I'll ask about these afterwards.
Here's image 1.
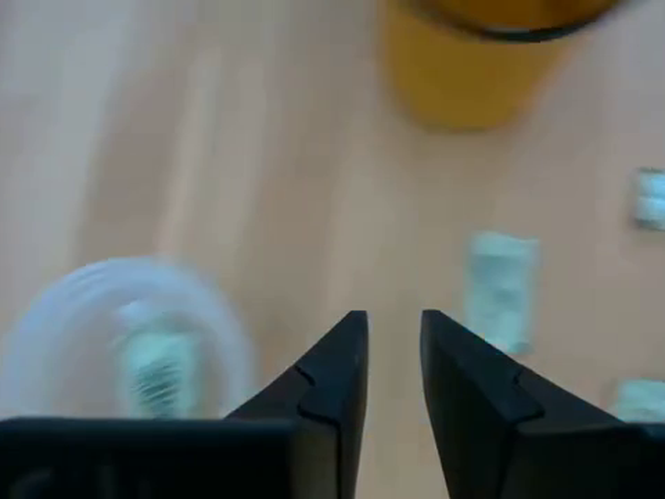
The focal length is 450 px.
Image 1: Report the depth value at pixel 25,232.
Roughly 257 millimetres.

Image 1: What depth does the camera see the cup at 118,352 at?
Roughly 235 millimetres.

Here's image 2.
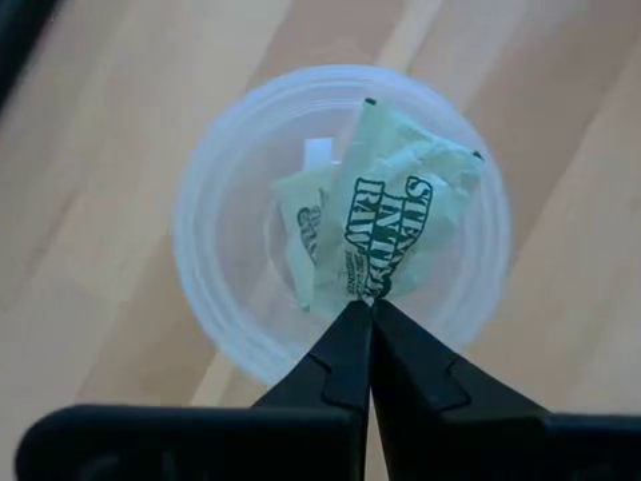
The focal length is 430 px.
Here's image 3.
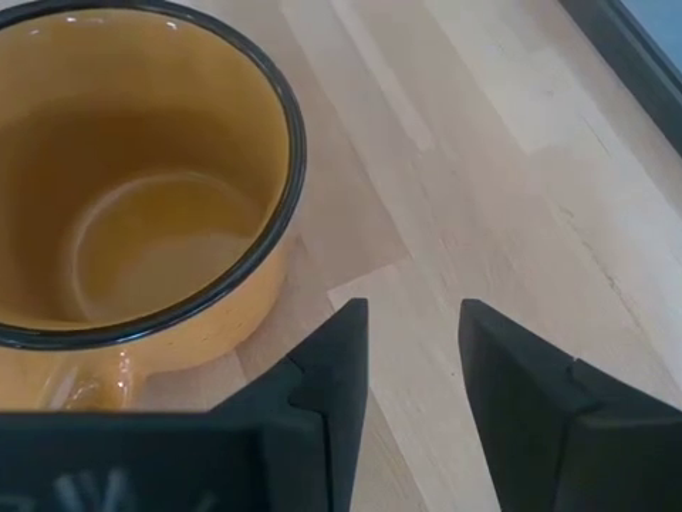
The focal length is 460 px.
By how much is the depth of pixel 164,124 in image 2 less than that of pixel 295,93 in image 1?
59 millimetres.

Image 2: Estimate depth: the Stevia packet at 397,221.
Roughly 103 millimetres.

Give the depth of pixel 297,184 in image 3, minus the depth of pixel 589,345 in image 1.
-90 millimetres.

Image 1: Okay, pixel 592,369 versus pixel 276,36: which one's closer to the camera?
Pixel 592,369.

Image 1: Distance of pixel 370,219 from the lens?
Roughly 237 millimetres.

